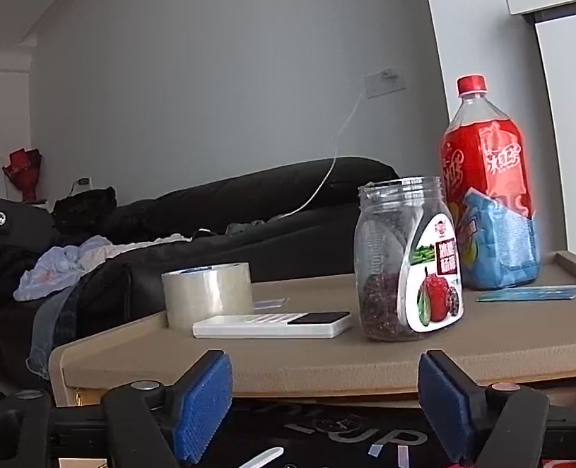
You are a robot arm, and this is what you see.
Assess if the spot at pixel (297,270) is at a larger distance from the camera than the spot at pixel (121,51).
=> no
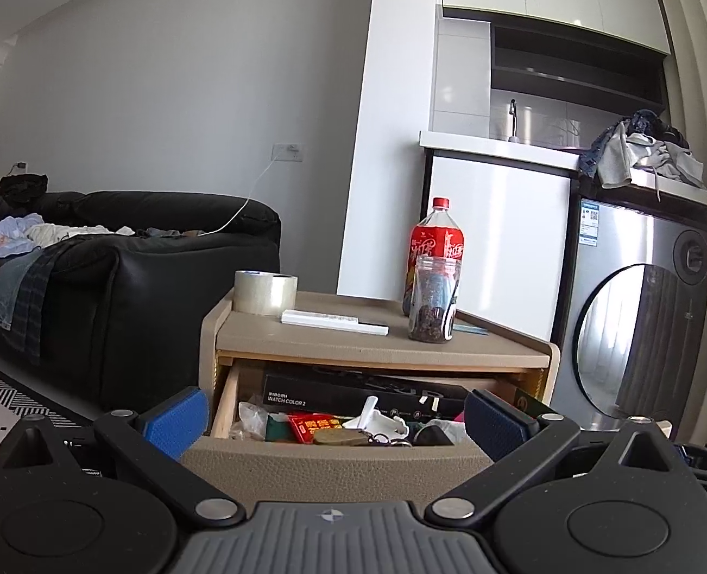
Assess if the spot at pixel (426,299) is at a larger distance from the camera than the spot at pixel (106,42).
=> no
